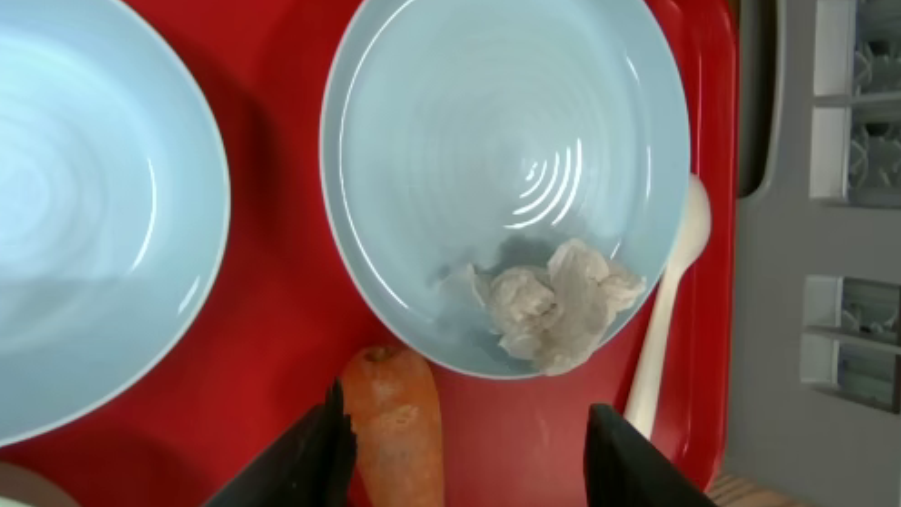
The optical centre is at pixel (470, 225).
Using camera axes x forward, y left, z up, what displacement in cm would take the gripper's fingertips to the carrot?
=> (11.1, 2.7, -2.1)
